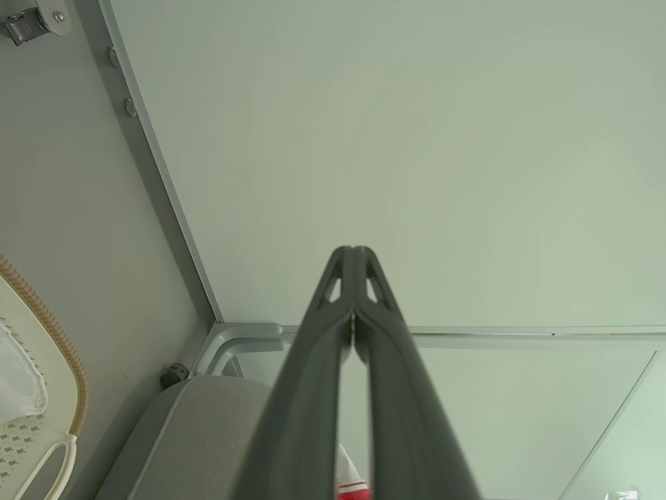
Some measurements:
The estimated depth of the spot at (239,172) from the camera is 75.4 centimeters.
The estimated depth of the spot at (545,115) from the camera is 62.3 centimeters.
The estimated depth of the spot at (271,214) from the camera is 80.1 centimeters.
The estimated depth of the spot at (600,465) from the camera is 113.1 centimeters.
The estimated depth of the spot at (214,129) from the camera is 71.0 centimeters.
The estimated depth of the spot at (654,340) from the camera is 82.3 centimeters.
